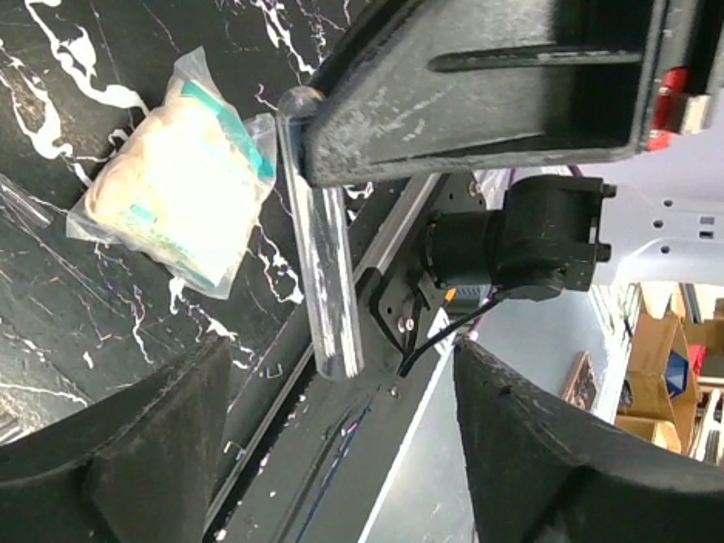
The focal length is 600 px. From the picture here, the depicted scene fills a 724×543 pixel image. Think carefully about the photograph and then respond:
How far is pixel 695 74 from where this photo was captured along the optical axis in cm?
14.3

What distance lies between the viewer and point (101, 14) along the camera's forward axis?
0.993 ft

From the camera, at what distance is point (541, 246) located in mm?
428

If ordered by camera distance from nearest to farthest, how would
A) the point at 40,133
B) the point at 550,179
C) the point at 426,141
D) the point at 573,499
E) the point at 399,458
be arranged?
1. the point at 573,499
2. the point at 426,141
3. the point at 40,133
4. the point at 550,179
5. the point at 399,458

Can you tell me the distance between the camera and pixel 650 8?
0.13 m

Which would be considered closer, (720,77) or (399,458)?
(720,77)

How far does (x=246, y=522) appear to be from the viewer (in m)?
0.36

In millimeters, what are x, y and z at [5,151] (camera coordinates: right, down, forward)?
(-161, -54, 265)

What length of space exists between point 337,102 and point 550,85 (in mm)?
55

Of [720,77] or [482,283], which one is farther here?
[482,283]

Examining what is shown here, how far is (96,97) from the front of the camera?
300 mm

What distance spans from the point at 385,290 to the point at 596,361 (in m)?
0.53

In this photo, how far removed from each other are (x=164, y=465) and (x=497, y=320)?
0.56m

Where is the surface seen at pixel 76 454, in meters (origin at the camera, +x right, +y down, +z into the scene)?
(-0.036, 0.023, 0.075)

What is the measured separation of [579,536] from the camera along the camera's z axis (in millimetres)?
70

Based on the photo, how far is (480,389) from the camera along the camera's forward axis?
11.8 centimetres

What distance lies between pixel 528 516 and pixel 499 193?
0.56m

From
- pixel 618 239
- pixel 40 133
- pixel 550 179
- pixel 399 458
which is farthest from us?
pixel 399 458

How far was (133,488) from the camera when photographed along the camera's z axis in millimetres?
82

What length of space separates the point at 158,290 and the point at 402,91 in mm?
235

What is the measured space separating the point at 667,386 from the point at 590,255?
2.79m

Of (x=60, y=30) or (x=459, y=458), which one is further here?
(x=459, y=458)

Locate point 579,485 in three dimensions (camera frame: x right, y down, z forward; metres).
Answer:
(0.025, 0.025, 0.070)
